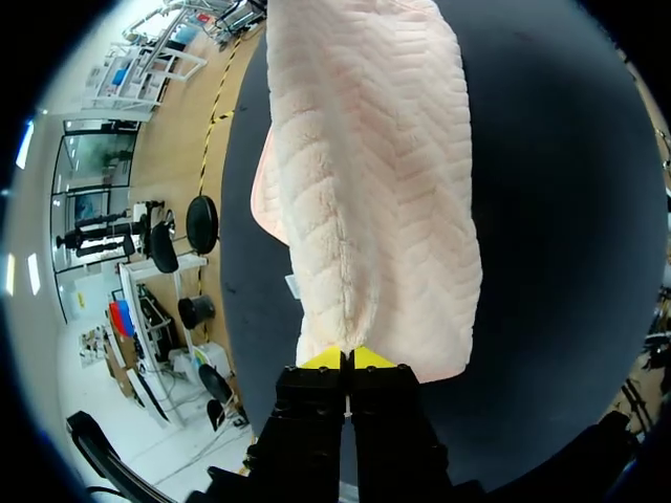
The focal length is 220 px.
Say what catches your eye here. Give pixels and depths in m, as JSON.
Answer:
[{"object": "towel", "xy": [368, 158], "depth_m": 0.141}]

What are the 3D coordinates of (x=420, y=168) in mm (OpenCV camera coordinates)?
(55, -67, 145)

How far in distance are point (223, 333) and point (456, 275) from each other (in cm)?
201.4

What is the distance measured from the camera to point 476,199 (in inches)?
6.37

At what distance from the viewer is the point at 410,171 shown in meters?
0.145

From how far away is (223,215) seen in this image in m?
0.289

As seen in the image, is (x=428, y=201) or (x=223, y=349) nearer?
(x=428, y=201)

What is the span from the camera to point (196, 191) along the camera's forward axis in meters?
1.532

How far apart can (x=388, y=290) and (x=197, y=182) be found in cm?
199.6

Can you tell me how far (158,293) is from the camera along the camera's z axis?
236.8 cm

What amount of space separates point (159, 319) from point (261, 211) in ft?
10.246

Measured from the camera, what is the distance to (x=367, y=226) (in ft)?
0.456

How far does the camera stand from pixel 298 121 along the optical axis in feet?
0.364

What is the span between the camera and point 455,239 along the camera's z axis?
14.9 cm

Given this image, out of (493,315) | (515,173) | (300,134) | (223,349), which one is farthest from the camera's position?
(223,349)

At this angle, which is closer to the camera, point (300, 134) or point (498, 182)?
point (300, 134)

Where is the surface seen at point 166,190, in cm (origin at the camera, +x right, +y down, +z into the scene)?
(-204.1, -80.0, 182.9)

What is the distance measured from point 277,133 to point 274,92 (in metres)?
0.032
